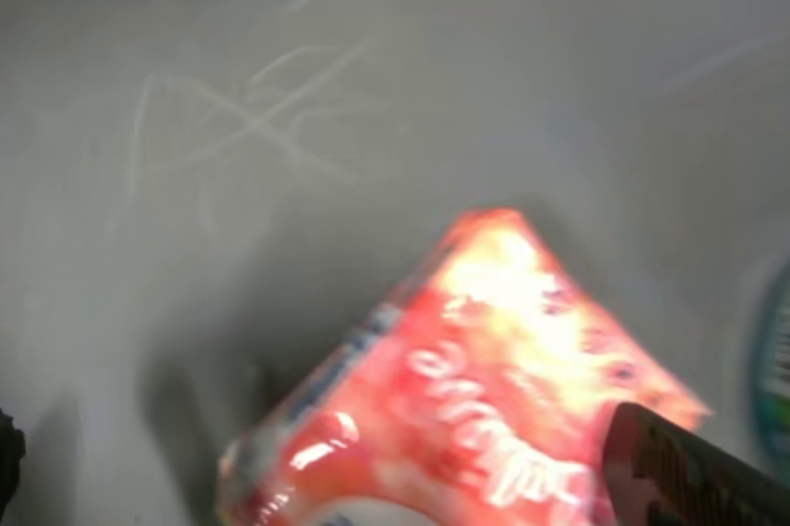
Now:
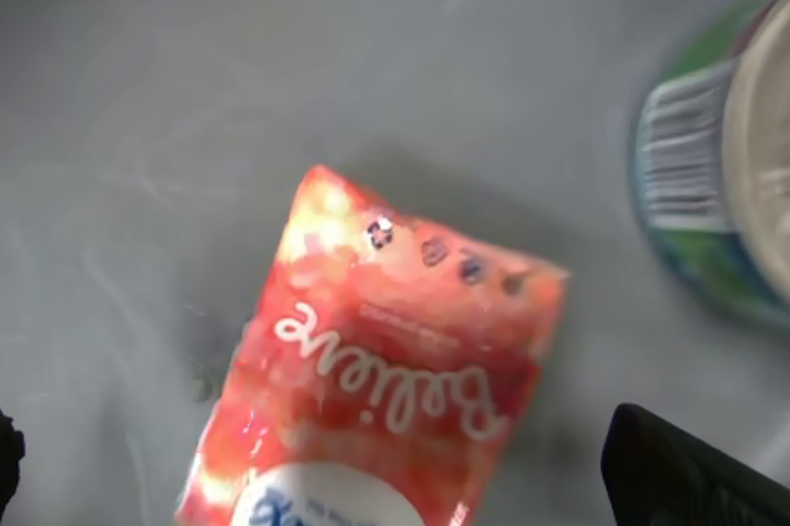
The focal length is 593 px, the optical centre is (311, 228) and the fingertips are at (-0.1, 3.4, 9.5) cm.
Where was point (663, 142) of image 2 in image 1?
out of view
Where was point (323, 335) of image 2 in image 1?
[459, 382]
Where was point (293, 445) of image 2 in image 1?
[389, 481]
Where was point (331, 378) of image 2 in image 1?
[449, 427]
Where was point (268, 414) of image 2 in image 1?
[372, 440]
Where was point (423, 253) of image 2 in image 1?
[581, 338]
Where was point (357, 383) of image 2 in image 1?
[472, 441]
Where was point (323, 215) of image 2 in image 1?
[498, 261]
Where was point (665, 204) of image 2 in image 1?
out of view
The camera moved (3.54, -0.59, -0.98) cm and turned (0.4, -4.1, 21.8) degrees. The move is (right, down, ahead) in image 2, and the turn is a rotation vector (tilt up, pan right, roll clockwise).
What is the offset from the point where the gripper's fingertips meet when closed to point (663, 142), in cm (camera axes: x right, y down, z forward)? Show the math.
Same point in image 1: out of view, so can't triangulate
Depth ≈ 11.9 cm
Right of the camera = (x − centre x) × depth ÷ focal length = (663 − 311) × 11.9 ÷ 593 = 7.1 cm
Down from the camera = (y − centre y) × depth ÷ focal length = (142 − 228) × 11.9 ÷ 593 = -1.7 cm
Offset = (right, down, depth) − fingertips = (7.1, -1.7, 11.9) − (-0.1, 3.4, 9.5) = (7.2, -5.1, 2.4) cm
Is that point where the fingertips would close? no
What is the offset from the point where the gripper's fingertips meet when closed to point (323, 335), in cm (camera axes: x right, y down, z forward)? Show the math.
Same point in image 1: (459, 382)
Lens distortion: small
Corrected for the turn = (459, 382) rotated by (-0.4, 4.1, -21.8) degrees = (553, 314)
Disparity in x = 553 − 323 = 230 px
Pixels from centre = 553 − 311 = 242 px
Depth = (focal length × move right − pixels from centre × move ahead) ÷ disparity = (593 × 3.54 − 242 × (-0.98)) ÷ 230 = (2099.22 − (-237.16)) ÷ 230 = 2336.38 ÷ 230 = 10.2 cm
Right of the camera = (x − centre x) × depth ÷ focal length = (323 − 311) × 10.2 ÷ 593 = 0.2 cm
Down from the camera = (y − centre y) × depth ÷ focal length = (335 − 228) × 10.2 ÷ 593 = 1.8 cm
Offset = (right, down, depth) − fingertips = (0.2, 1.8, 10.2) − (-0.1, 3.4, 9.5) = (0.3, -1.6, 0.7) cm
Is that point where the fingertips would close? maybe
